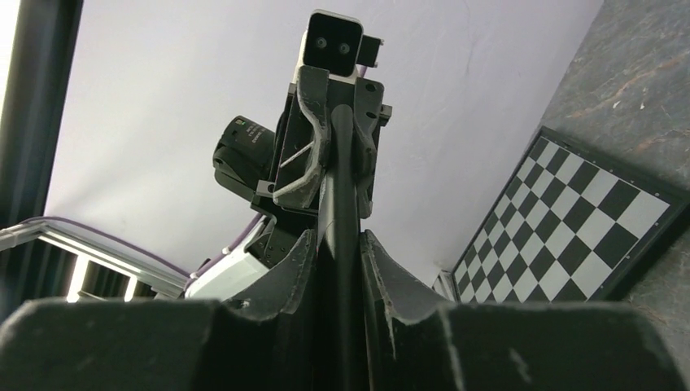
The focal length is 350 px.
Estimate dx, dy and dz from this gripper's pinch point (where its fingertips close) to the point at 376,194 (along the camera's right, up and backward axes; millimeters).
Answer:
(73, 22, -614)

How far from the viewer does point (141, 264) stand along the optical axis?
0.844 m

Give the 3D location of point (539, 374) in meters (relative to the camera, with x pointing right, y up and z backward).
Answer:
(0.017, -0.015, -0.030)

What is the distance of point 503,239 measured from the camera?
0.534 metres

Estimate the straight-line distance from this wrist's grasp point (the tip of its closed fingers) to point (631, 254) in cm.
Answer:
30.0

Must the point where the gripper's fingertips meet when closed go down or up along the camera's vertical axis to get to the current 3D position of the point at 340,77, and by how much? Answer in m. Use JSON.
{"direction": "up", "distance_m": 0.108}

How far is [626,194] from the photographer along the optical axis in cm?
33.7

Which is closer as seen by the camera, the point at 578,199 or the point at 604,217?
the point at 604,217

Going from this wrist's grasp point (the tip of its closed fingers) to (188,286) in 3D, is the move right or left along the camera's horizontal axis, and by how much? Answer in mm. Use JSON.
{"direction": "left", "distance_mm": 214}

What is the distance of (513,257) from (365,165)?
0.409m

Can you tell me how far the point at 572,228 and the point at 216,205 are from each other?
2.241 feet

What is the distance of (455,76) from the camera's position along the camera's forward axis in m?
0.694

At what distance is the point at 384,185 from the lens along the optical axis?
0.756 meters

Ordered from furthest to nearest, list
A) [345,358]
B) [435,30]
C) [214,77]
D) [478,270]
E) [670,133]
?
[214,77], [435,30], [478,270], [670,133], [345,358]

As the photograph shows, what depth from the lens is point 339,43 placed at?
268 mm

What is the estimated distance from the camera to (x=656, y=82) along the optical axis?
1.276 feet

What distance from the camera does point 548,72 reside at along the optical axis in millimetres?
676

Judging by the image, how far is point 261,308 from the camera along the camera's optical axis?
0.236 ft

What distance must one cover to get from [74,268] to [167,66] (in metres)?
0.884

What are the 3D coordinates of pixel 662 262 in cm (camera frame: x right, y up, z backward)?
(27.2, -5.6, -29.7)

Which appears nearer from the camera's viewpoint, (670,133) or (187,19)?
(670,133)

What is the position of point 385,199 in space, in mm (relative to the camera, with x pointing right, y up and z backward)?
(91, -5, -763)

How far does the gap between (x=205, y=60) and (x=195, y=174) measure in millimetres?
245

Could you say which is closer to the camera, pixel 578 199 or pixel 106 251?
pixel 578 199

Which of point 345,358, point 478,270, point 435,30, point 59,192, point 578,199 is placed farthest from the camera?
point 59,192

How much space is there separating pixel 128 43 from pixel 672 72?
2.948 ft

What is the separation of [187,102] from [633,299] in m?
0.794
